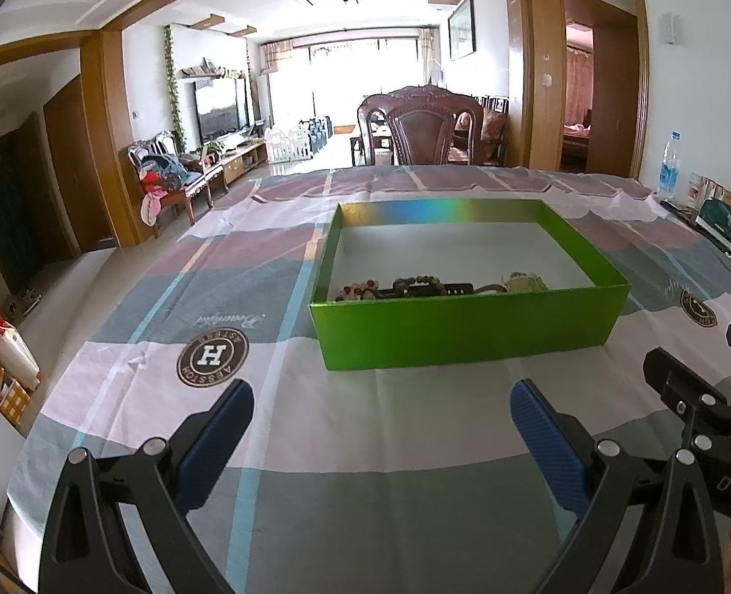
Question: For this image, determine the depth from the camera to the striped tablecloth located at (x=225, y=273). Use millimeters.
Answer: 418 millimeters

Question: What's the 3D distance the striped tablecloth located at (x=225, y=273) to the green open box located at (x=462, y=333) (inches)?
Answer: 13.1 inches

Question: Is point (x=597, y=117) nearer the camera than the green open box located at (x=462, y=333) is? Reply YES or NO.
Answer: NO

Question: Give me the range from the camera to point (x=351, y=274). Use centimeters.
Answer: 38.1 centimeters

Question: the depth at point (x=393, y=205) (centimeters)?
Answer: 38.5 centimeters

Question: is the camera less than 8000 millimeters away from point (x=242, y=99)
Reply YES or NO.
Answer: YES

